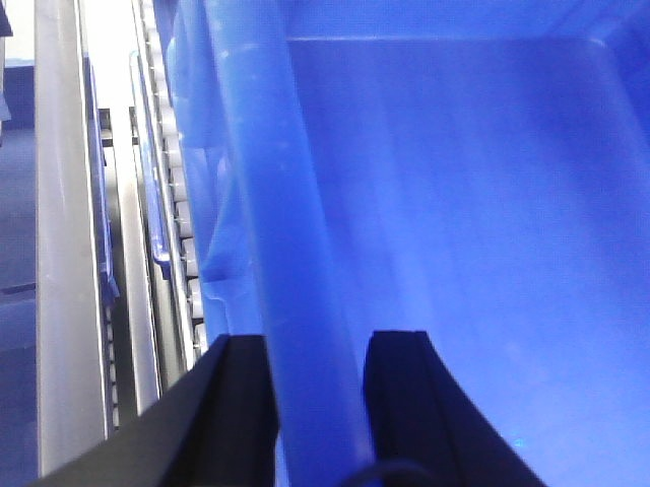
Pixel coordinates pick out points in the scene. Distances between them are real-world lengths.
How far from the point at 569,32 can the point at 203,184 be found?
0.902 feet

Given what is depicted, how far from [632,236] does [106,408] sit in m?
0.334

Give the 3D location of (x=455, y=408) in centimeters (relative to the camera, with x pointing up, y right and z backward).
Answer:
(-3.1, 2.3, -8.3)

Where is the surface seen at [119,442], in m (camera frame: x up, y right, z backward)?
(-0.033, -0.029, -0.074)

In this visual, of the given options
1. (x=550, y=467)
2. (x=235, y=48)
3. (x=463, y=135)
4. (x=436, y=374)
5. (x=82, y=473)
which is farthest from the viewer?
(x=463, y=135)

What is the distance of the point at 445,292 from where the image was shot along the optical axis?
0.280 meters

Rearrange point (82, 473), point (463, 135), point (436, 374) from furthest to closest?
point (463, 135), point (436, 374), point (82, 473)

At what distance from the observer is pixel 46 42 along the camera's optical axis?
1.346 ft

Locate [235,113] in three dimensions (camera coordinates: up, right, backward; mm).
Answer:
(24, -17, -113)

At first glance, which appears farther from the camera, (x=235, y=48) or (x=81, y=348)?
(x=81, y=348)

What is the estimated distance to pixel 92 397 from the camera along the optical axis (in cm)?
29.2

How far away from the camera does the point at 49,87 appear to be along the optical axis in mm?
391

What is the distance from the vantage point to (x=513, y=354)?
0.912 feet

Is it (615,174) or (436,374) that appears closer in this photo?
(436,374)

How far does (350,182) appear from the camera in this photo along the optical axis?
28.9 cm

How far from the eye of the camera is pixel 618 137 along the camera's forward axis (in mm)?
336

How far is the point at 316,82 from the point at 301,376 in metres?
0.245

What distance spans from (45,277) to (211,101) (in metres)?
0.207

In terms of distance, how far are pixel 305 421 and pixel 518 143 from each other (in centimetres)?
28.1

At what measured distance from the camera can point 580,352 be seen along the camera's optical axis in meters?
0.285

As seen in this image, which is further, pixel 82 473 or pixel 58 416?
pixel 58 416

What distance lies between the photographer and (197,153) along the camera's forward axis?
0.228 meters

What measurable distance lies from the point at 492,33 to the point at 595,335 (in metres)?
0.201
